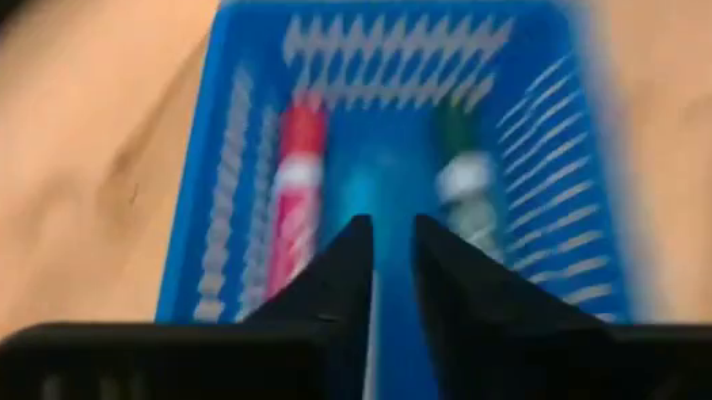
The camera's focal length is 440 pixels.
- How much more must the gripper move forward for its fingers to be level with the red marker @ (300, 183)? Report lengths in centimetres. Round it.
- About 5 centimetres
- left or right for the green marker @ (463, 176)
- Right
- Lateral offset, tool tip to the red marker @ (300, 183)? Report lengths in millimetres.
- Left: 30 millimetres
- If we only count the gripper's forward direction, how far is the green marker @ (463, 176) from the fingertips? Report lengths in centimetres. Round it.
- About 5 centimetres
